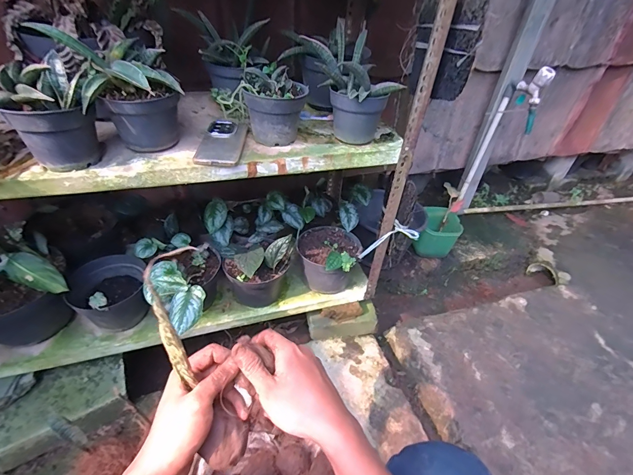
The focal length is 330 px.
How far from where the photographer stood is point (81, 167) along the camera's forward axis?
53.4 centimetres

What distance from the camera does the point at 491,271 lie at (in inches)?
56.67

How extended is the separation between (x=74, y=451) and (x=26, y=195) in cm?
60.4

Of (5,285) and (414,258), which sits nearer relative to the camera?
(5,285)

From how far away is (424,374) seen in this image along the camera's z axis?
977mm

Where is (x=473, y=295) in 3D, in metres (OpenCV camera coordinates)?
(0.666, 0.248, 1.400)

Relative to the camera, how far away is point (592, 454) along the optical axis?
824mm

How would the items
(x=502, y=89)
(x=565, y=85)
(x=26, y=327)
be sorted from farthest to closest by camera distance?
(x=565, y=85)
(x=502, y=89)
(x=26, y=327)

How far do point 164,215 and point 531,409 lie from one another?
1164mm

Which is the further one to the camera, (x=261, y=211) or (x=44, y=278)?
(x=261, y=211)

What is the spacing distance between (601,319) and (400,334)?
72.1 centimetres

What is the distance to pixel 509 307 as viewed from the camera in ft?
3.836

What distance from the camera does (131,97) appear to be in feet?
1.731

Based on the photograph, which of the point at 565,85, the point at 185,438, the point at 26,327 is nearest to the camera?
the point at 185,438

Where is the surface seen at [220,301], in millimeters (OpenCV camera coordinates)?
(-261, 174, 900)

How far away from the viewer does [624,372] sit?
1010mm

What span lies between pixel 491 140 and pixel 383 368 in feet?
3.097

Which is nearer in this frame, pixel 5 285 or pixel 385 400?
pixel 5 285

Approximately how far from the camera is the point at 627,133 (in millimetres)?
1613

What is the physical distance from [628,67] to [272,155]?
5.380ft

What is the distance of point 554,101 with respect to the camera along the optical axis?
1381 mm

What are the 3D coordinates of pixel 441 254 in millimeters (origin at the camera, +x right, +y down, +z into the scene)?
(508, 71, 1344)

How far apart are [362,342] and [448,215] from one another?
64.9 centimetres
